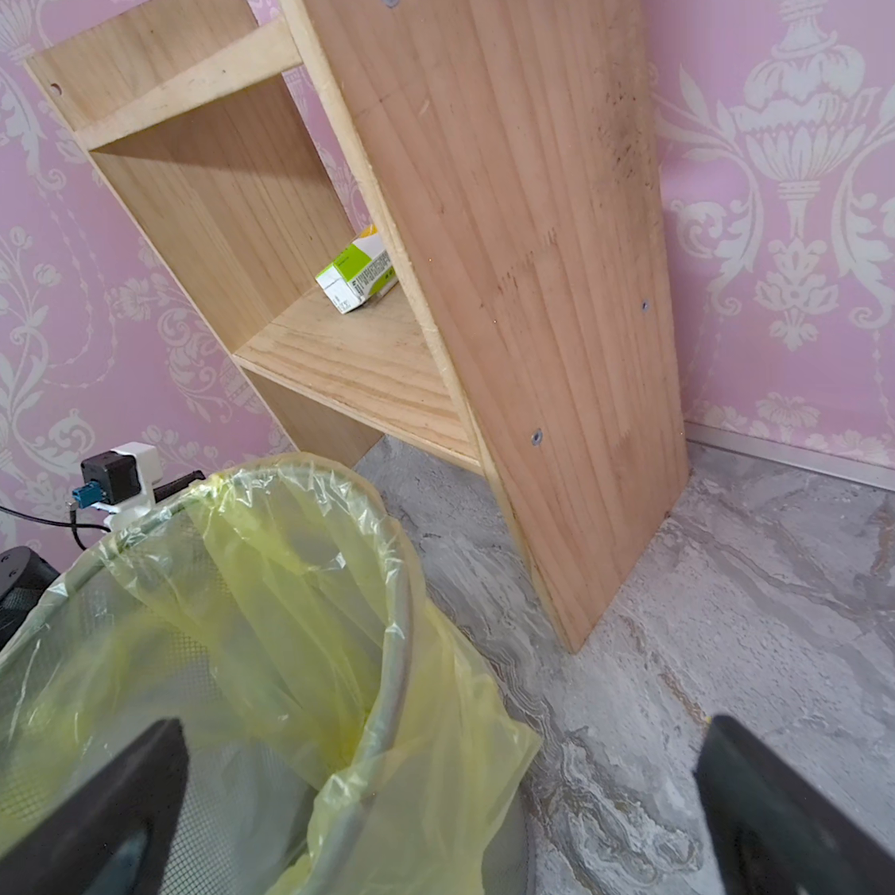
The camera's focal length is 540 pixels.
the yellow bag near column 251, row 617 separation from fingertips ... 0.275 metres.
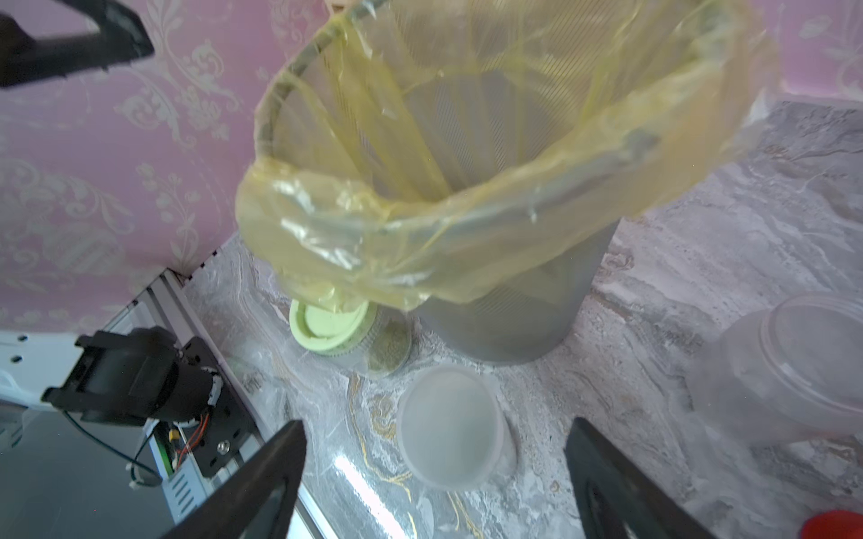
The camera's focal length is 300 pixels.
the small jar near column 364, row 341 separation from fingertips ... 0.177 metres.
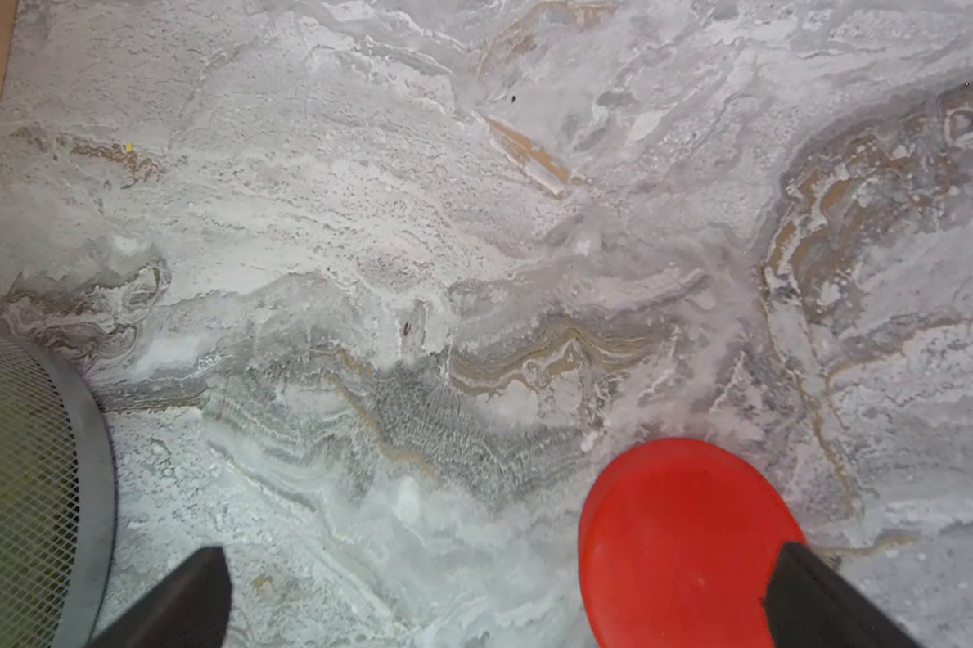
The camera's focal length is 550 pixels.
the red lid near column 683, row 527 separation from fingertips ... 0.087 metres.
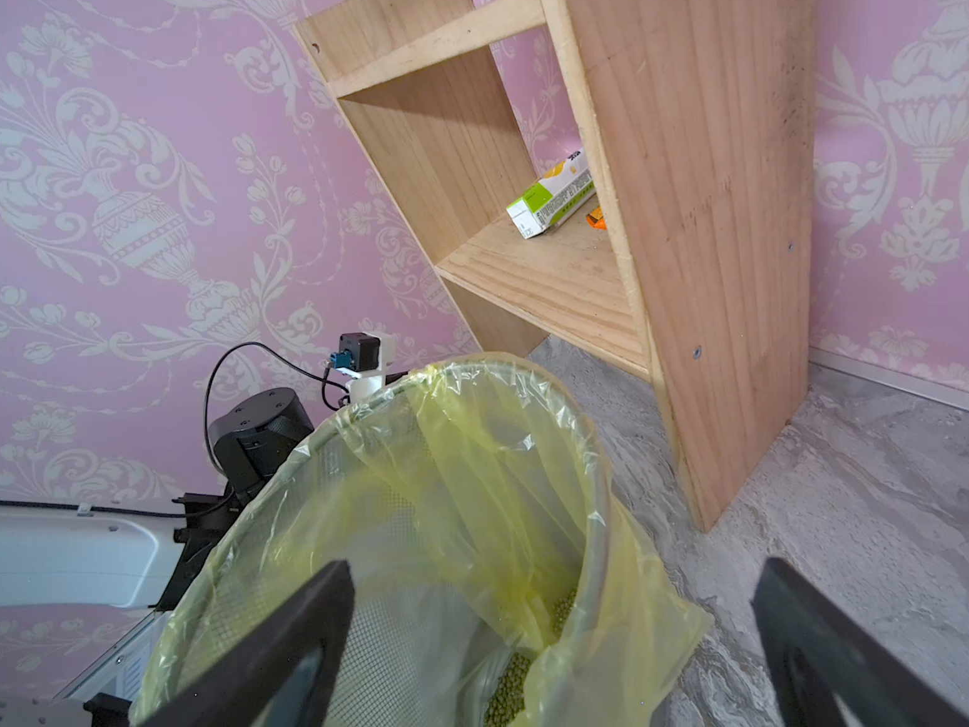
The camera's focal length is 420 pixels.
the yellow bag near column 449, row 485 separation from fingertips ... 0.250 metres.
